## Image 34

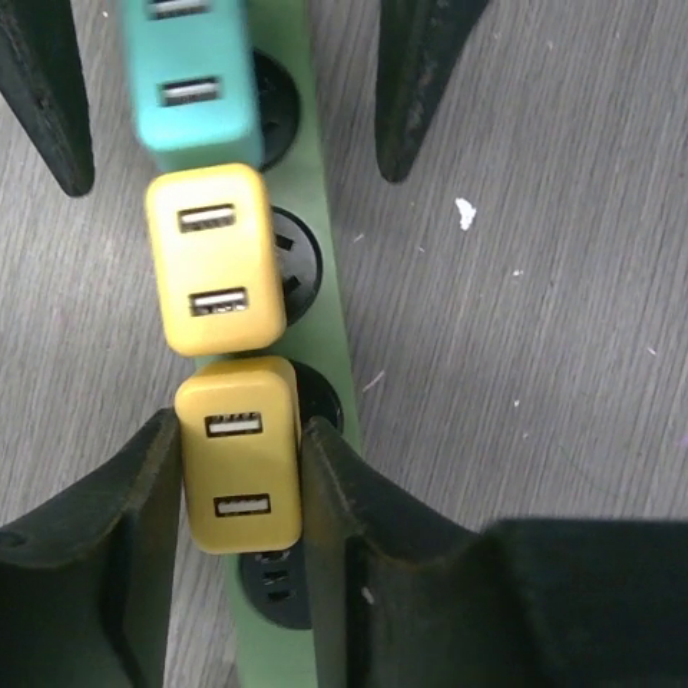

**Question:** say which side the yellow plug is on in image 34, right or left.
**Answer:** left

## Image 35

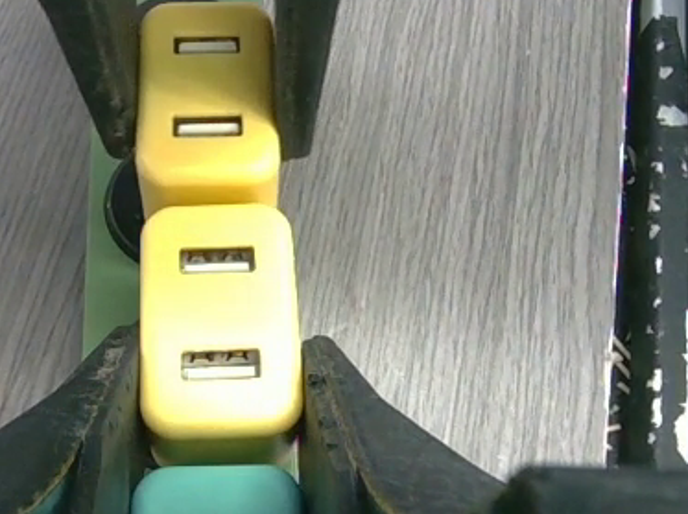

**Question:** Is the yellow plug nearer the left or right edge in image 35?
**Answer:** left

